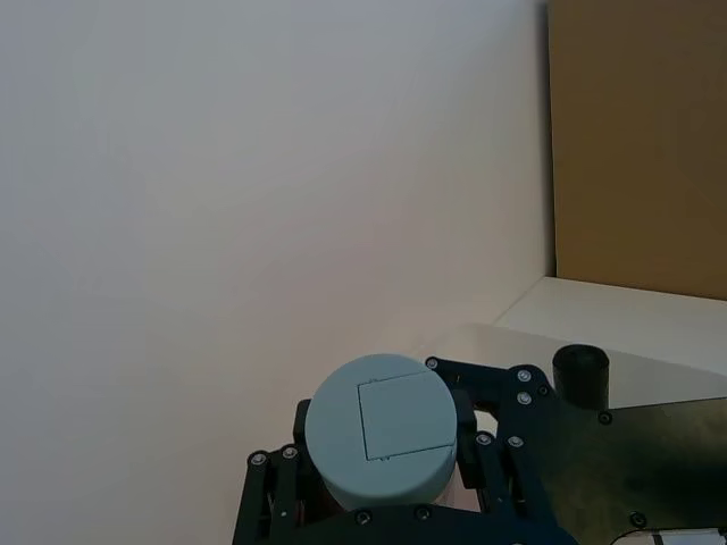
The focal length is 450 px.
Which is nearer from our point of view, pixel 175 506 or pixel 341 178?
pixel 175 506

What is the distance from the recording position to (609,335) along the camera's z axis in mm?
696

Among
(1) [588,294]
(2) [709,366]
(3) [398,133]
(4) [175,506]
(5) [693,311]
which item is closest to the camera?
(4) [175,506]

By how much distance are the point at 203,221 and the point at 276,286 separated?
9.9 cm

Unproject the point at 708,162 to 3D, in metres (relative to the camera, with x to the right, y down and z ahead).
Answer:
(0.513, -0.155, 0.664)

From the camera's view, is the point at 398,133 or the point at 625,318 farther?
the point at 625,318

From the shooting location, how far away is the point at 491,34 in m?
0.648

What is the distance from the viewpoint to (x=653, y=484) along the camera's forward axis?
0.529 ft

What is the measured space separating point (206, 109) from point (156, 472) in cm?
31.5

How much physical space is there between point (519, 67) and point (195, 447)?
70.2cm

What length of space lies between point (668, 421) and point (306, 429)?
5.45 inches

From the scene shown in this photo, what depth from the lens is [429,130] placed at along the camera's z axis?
0.581 meters

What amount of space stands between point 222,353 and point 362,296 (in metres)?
0.183

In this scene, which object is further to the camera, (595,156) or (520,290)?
(520,290)

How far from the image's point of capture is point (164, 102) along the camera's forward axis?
35.1 cm

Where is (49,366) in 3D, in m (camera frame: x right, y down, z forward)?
(-0.228, 0.072, 0.319)

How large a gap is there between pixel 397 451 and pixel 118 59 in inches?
13.26

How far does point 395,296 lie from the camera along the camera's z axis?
0.579 meters

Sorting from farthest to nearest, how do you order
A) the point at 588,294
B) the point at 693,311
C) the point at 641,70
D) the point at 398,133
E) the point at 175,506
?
the point at 588,294, the point at 693,311, the point at 641,70, the point at 398,133, the point at 175,506

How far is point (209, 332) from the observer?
0.404 metres

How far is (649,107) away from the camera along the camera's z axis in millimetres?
681

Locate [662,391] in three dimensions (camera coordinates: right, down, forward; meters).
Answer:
(0.305, 0.128, 0.455)

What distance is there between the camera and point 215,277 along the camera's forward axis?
1.315 ft
